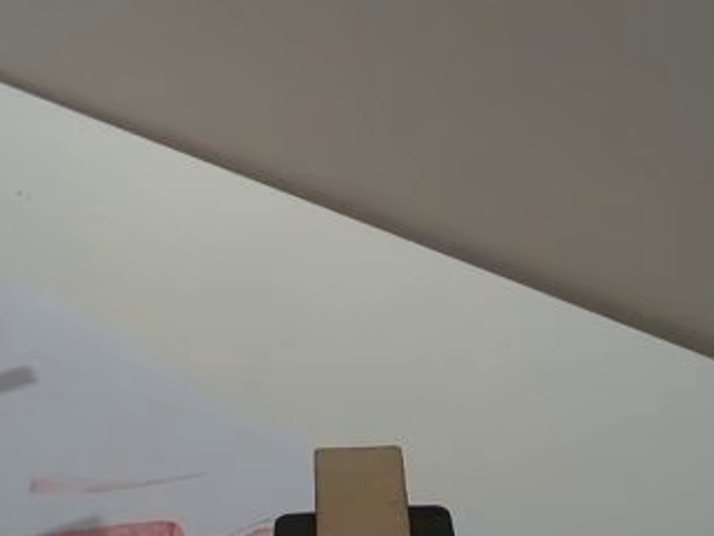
Q1. Checking: how far is the spot at (606, 16) from my camera right now?
A1. Close to 340 millimetres.

Q2. For this image, determine the depth of the spot at (202, 397).
A2. It's about 330 millimetres away.

Q3. Could you estimate how far the spot at (189, 140) is from the camera?
A3. Close to 495 millimetres.

Q4. Let me know the depth of the spot at (577, 331).
A4. Approximately 379 millimetres.

Q5. Say the depth of the spot at (3, 189).
A5. About 448 millimetres from the camera.

Q6. Estimate the distance that separates the spot at (189, 140) and the spot at (202, 397).
A6. The distance is about 208 millimetres.

